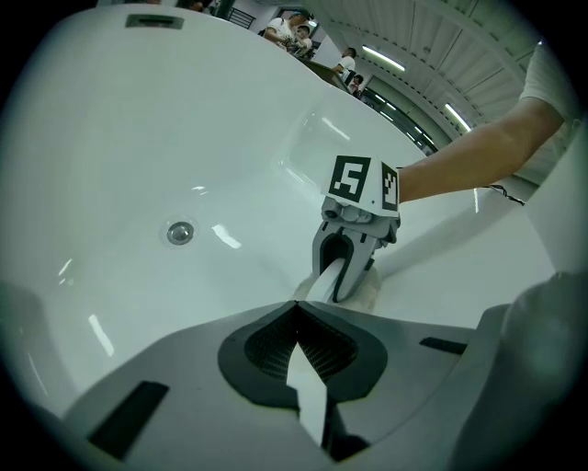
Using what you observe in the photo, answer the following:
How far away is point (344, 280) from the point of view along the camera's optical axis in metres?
0.17

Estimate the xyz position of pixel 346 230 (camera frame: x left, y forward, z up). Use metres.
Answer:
(-0.072, 0.183, 0.008)

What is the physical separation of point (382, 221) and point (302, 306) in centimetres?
13.3

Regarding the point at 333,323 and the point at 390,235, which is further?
the point at 390,235

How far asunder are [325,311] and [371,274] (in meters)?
0.16

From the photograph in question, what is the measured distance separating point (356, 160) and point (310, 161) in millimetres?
603

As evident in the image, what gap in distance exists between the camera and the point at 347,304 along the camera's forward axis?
0.18 metres

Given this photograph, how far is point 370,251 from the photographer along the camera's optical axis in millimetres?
160

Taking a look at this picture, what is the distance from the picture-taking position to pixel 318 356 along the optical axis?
0.08 m

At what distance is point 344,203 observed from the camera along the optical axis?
161 millimetres

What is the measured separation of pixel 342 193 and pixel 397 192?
0.07 meters

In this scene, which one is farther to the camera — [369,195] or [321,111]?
[321,111]

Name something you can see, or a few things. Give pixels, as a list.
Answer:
- drain [179,232]

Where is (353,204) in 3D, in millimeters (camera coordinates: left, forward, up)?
(-66, 148, 35)

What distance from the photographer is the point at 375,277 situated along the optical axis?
0.21m

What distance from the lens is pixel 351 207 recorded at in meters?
0.17

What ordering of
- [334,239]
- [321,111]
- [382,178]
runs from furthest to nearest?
[321,111] > [334,239] > [382,178]

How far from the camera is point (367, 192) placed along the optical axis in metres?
0.13
